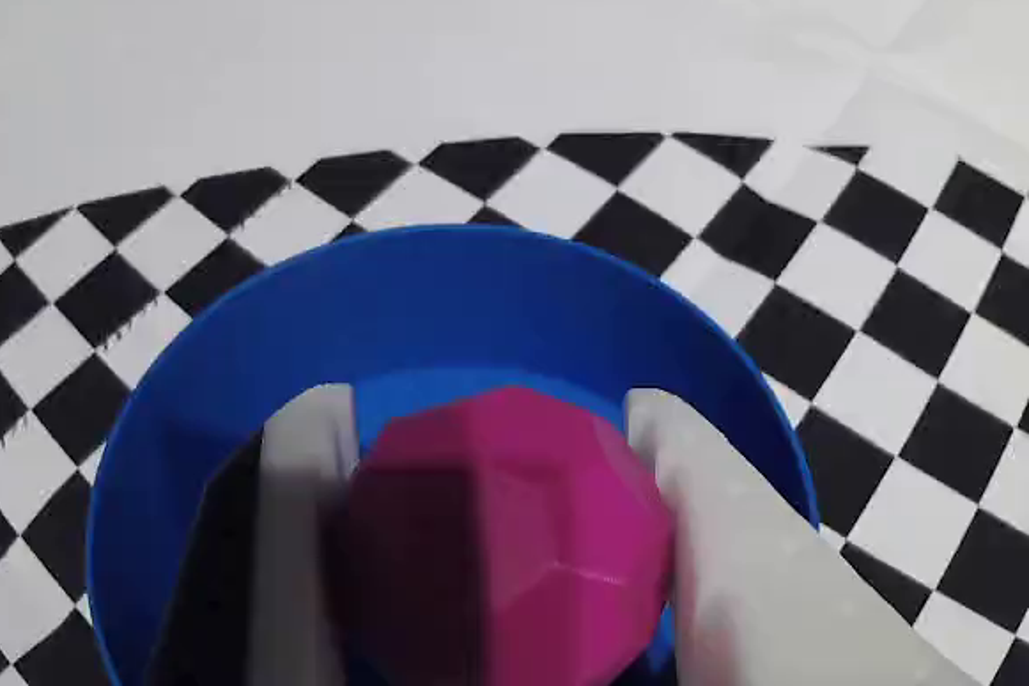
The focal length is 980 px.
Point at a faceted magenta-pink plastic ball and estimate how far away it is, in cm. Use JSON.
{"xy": [503, 543], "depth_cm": 7.9}
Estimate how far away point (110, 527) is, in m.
0.122
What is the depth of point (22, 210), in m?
0.215
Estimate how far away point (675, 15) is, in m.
0.248
